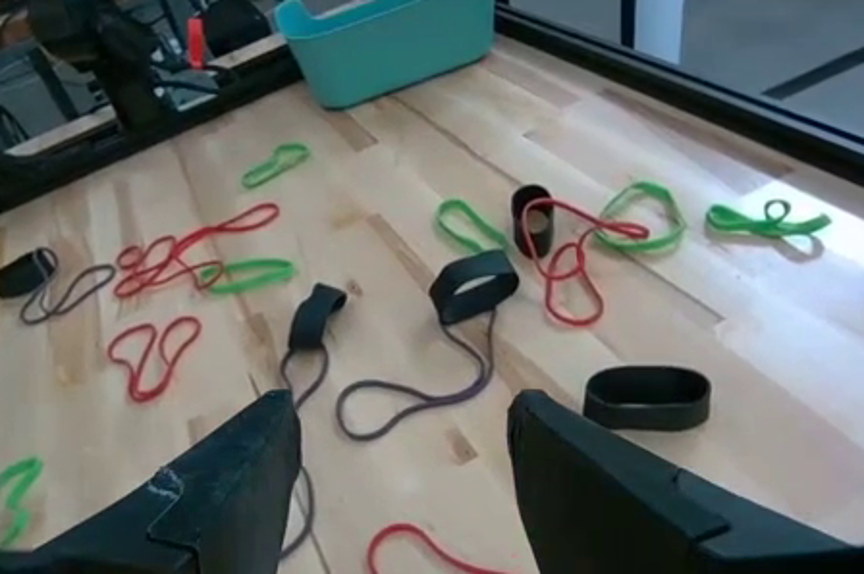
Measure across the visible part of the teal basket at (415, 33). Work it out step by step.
True span ~ 18.1 cm
Edges: (296, 57), (491, 21)
Span in the image = sqrt((491 - 296)**2 + (57 - 21)**2) = 198 px
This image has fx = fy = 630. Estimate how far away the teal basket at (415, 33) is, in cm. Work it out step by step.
Depth = focal length * true span / span in the image = 630 * 18.1 / 198 = 57.6 cm
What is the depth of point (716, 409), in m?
0.281
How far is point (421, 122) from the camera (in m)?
0.538
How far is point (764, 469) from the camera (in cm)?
25.7
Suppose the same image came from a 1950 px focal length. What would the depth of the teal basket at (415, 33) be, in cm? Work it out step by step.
Depth = focal length * true span / span in the image = 1950 * 18.1 / 198 = 178.3 cm
